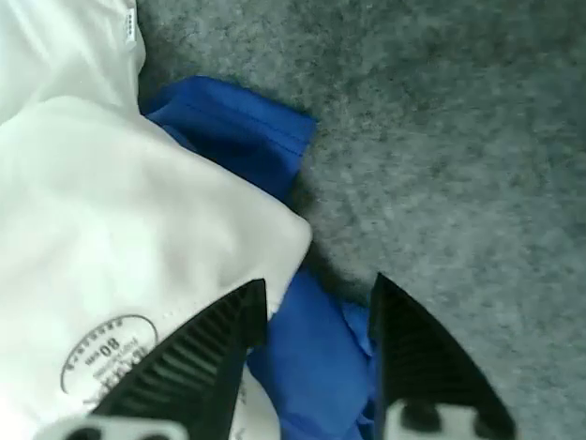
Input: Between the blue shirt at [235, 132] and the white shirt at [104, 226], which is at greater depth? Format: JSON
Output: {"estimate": "blue shirt"}
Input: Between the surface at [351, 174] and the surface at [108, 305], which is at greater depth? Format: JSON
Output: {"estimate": "surface at [351, 174]"}
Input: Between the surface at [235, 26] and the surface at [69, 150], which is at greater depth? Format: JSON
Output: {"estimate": "surface at [235, 26]"}
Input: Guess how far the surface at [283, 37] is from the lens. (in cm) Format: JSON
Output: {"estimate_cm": 17.8}
